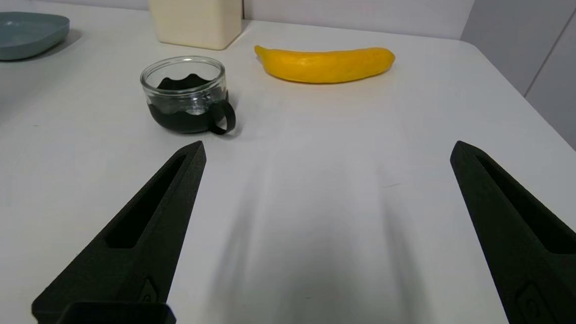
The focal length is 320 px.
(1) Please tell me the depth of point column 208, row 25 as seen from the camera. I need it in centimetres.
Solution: 47.8 centimeters.
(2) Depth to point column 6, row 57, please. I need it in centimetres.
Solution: 42.8 centimeters.
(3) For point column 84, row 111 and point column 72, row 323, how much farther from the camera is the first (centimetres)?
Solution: 29.6 centimeters.
